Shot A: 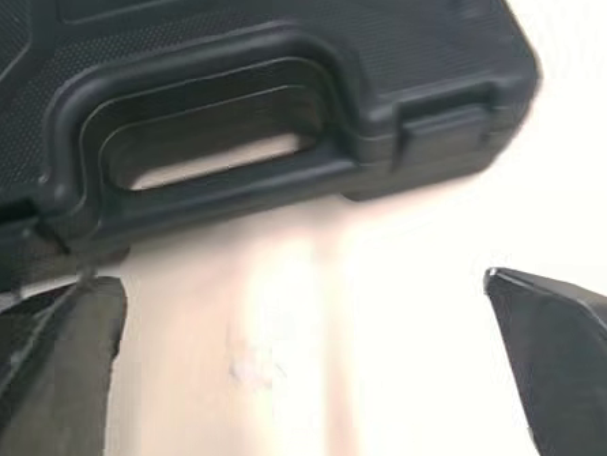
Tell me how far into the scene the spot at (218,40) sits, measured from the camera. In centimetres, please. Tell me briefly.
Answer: It's roughly 18.1 cm from the lens.
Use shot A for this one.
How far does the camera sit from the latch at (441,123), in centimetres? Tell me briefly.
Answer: Roughly 18.1 cm.
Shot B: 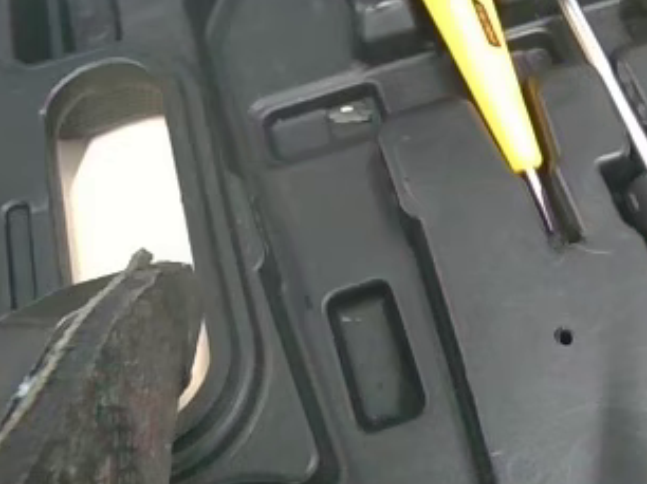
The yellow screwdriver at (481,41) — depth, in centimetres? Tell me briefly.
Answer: 18.2 cm, roughly.
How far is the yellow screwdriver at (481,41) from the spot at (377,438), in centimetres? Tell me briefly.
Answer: approx 8.9 cm
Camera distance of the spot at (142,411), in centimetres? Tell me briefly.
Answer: Roughly 8.5 cm.
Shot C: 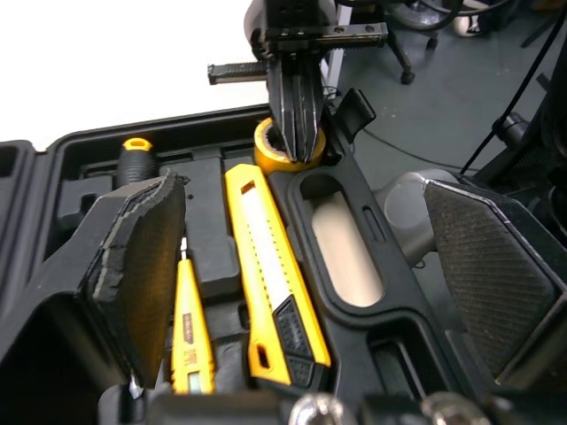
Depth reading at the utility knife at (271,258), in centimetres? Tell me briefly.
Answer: It's about 19.9 cm away.
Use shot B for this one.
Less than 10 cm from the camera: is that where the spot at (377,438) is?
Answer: No.
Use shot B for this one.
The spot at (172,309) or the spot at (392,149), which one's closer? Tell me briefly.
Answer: The spot at (172,309), it seems.
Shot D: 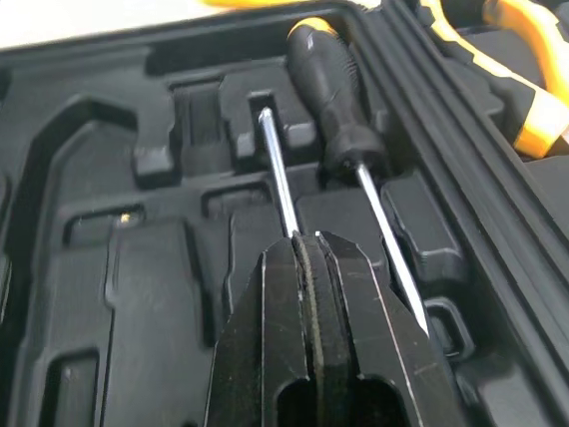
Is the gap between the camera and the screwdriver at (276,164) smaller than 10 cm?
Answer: No.
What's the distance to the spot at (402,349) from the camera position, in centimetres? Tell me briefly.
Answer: It's about 6.1 cm away.
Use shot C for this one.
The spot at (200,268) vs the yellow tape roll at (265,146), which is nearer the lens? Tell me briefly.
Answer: It's the spot at (200,268).
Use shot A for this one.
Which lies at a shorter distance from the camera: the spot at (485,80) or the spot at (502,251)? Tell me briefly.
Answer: It looks like the spot at (485,80) is nearer.
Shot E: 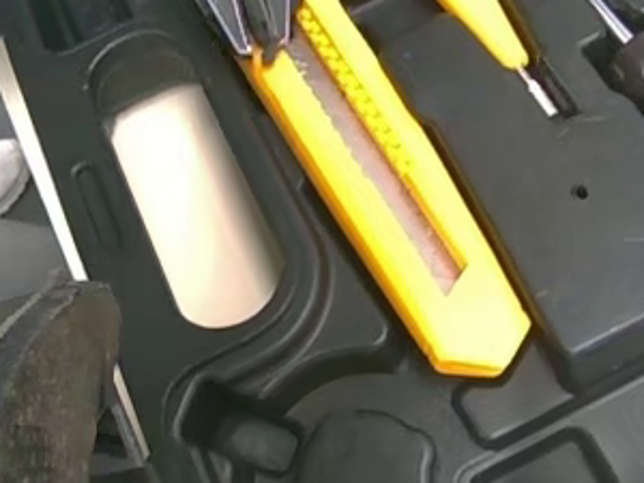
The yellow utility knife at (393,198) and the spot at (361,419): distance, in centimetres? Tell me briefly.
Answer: Roughly 4.9 cm in a straight line.
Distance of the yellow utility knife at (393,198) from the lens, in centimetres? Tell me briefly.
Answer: The yellow utility knife at (393,198) sits about 18.9 cm away.
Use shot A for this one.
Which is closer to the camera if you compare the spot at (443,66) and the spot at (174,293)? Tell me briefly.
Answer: The nearer one is the spot at (443,66).
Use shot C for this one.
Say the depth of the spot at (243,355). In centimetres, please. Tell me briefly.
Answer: It's roughly 16.9 cm from the lens.
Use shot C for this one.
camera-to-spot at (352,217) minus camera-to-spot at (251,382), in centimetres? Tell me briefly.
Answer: by 6.0 cm
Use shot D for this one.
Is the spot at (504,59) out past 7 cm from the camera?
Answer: Yes.
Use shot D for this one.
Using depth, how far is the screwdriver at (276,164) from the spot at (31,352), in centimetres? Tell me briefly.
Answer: I'd say 9.2 cm.
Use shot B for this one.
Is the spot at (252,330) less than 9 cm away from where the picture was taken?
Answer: No.
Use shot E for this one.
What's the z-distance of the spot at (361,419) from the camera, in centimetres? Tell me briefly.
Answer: Around 17.2 cm.
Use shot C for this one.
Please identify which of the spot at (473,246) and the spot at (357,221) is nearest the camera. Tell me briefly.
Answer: The spot at (473,246).
